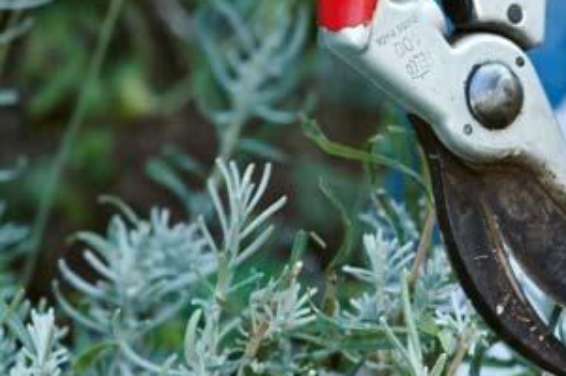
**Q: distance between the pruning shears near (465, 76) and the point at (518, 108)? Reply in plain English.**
Straight-line distance, the pruning shears near (465, 76) to the point at (518, 108): 0.7 inches.

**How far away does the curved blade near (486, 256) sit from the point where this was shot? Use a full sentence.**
Looking through the camera, the curved blade near (486, 256) is about 26.3 inches away.

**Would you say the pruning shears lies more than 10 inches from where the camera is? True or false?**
true

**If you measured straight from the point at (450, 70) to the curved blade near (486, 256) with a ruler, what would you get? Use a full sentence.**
A straight line from the point at (450, 70) to the curved blade near (486, 256) would be 1.8 inches long.

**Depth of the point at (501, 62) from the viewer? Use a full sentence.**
Seen from the camera, the point at (501, 62) lies at a depth of 27.1 inches.

